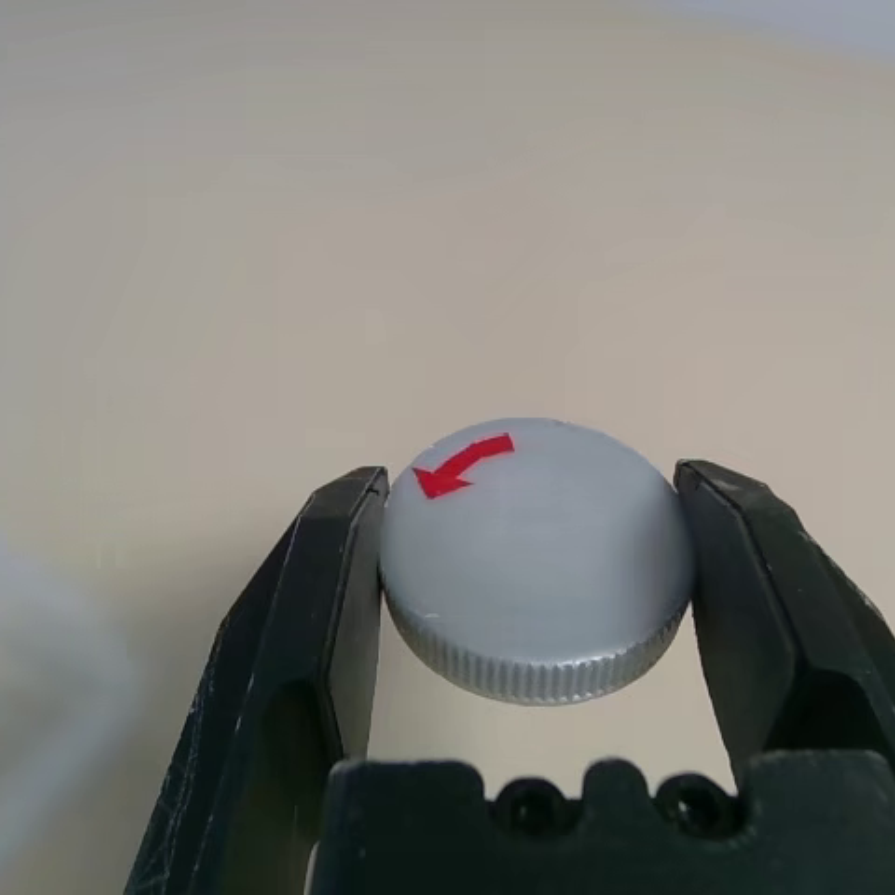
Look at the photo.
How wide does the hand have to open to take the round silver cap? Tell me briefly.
Around 4.7 cm across.

